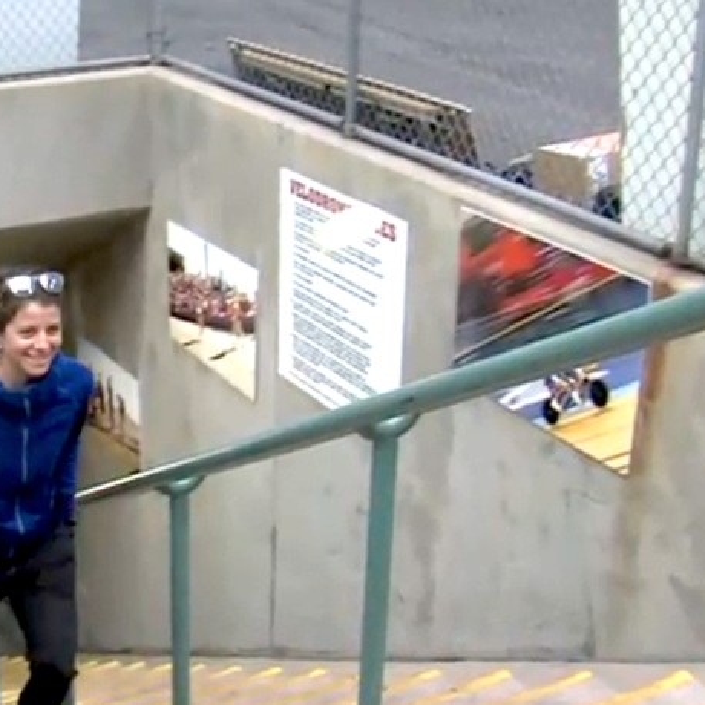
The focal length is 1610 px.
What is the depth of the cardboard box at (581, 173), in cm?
529.3
